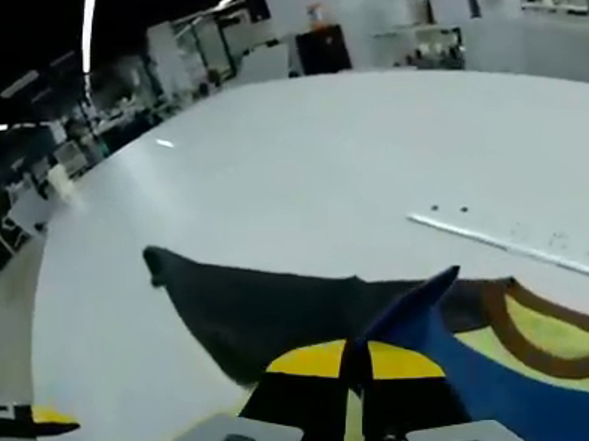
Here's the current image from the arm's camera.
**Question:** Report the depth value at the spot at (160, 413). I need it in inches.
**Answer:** 9.7 inches.

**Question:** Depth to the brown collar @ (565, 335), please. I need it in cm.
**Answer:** 16.2 centimeters.

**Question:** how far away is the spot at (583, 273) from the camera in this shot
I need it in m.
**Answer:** 0.192 meters.

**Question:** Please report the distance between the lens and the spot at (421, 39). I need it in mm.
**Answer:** 2467 millimeters.

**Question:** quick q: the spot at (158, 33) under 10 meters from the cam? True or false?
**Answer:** True.

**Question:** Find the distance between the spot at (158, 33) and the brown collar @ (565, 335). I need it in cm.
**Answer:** 600.8 centimeters.

